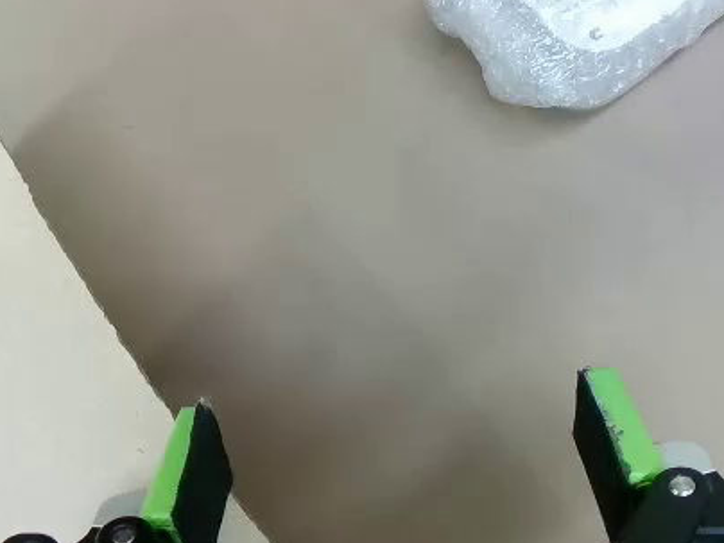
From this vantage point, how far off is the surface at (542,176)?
23.9 centimeters
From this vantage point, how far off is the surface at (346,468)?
24.9 centimeters
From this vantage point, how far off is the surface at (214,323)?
26.1 centimeters
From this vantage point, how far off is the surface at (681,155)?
22.9 centimeters
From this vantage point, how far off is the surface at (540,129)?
24.0 centimeters
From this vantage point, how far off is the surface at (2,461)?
15.6 centimeters
